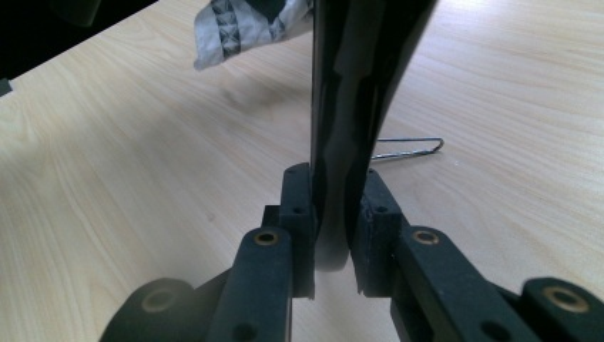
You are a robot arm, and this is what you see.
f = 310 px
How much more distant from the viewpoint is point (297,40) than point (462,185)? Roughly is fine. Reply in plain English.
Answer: by 5 in
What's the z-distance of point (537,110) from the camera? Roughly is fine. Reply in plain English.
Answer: It's 8 in away.
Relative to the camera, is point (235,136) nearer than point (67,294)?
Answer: No
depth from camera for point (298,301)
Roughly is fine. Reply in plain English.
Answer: I'd estimate 6 in.
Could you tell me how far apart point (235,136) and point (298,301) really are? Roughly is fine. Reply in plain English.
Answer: They're about 5 in apart.
